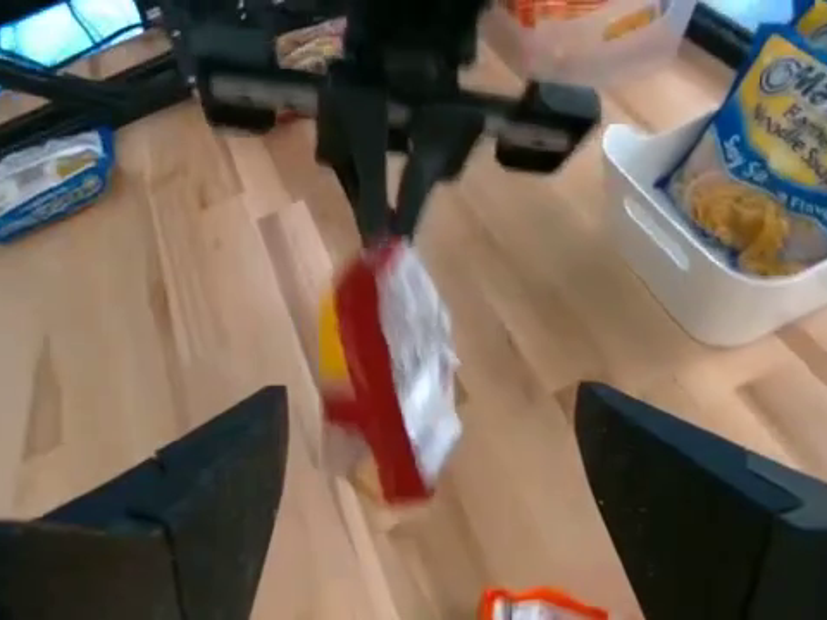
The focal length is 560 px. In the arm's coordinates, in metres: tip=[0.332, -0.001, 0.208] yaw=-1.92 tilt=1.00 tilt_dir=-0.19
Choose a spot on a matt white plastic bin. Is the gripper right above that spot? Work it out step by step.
Matt white plastic bin: at (731, 307)
Where the gripper would land: (506, 587)
Offset right in the image: about 0.133 m
Offset up in the image: about 0.123 m
Image right, in the arm's axes = (cos(yaw), sin(yaw)) = (cos(-1.92), sin(-1.92)) = (-0.342, -0.940)
Image up, in the arm's axes = (-sin(yaw), cos(yaw)) = (0.940, -0.342)
Move = offset right * image right + offset up * image up = 0.133 * (-0.342, -0.940) + 0.123 * (0.940, -0.342) = (0.070, -0.167) m
Target = tip + move = (0.332, -0.001) + (0.070, -0.167) = (0.402, -0.168) m
Length of the move = sqrt(0.070^2 + (-0.167)^2) = 0.181 m
Lined up (within 0.02 m)? 0.181 >= 0.02, so no
